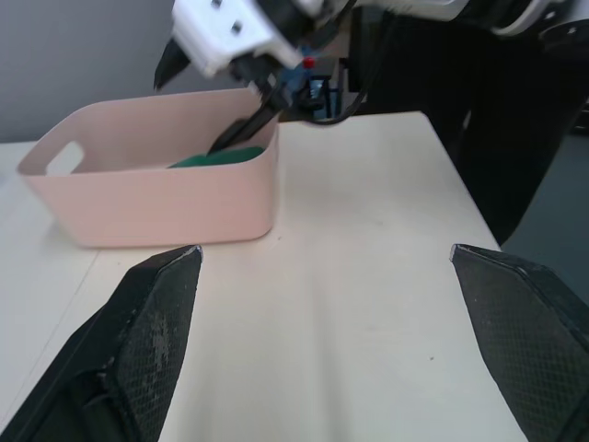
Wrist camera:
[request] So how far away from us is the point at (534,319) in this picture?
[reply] 6.7 cm.
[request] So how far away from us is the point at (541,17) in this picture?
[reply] 27.7 cm.
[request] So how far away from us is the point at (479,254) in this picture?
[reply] 8.8 cm.
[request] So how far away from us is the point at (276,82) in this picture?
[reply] 23.2 cm.
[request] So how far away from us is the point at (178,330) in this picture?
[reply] 8.0 cm.
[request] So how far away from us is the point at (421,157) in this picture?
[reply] 46.0 cm.
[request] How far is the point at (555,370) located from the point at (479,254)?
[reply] 3.1 cm.
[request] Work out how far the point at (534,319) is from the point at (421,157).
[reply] 42.1 cm.
